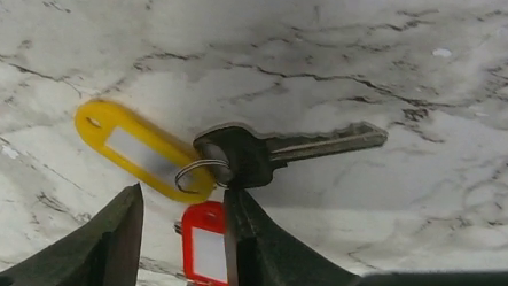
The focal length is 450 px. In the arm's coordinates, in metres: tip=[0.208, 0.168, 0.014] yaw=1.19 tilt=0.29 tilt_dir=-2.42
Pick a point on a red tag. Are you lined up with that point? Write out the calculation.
Red tag: at (205, 254)
Where the gripper would land: (184, 191)
Gap right in the image ~ 0.008 m
Gap up in the image ~ -0.031 m
Image right, in the arm's axes = (cos(yaw), sin(yaw)) = (cos(1.19), sin(1.19)) = (0.372, 0.928)
Image up, in the arm's axes = (-sin(yaw), cos(yaw)) = (-0.928, 0.372)
Move = gap right * image right + gap up * image up = 0.008 * (0.372, 0.928) + (-0.031) * (-0.928, 0.372) = (0.032, -0.004) m
Goal = tip + move = (0.208, 0.168) + (0.032, -0.004) = (0.240, 0.164) m
Length of the move = sqrt(0.032**2 + (-0.004)**2) = 0.032 m
Lined up (within 0.02 m)? 0.032 >= 0.02, so no
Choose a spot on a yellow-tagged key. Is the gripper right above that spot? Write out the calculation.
Yellow-tagged key: at (137, 149)
Where the gripper would land: (184, 191)
Gap right in the image ~ -0.015 m
Gap up in the image ~ 0.016 m
Image right, in the arm's axes = (cos(yaw), sin(yaw)) = (cos(1.19), sin(1.19)) = (0.372, 0.928)
Image up, in the arm's axes = (-sin(yaw), cos(yaw)) = (-0.928, 0.372)
Move = gap right * image right + gap up * image up = -0.015 * (0.372, 0.928) + 0.016 * (-0.928, 0.372) = (-0.020, -0.008) m
Goal = tip + move = (0.208, 0.168) + (-0.020, -0.008) = (0.188, 0.160) m
Length of the move = sqrt((-0.020)**2 + (-0.008)**2) = 0.022 m
Lined up (within 0.02 m)? 0.022 >= 0.02, so no
